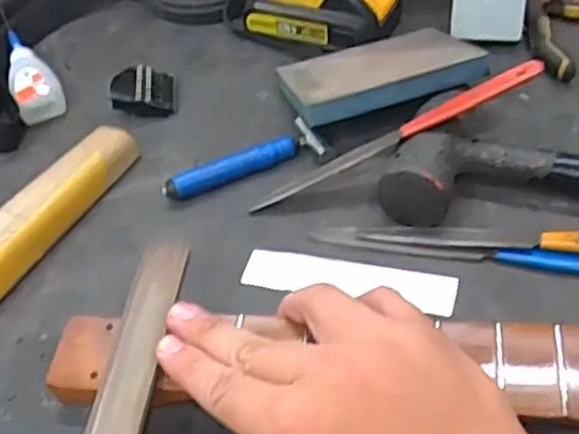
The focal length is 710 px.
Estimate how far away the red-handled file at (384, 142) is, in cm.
41.6
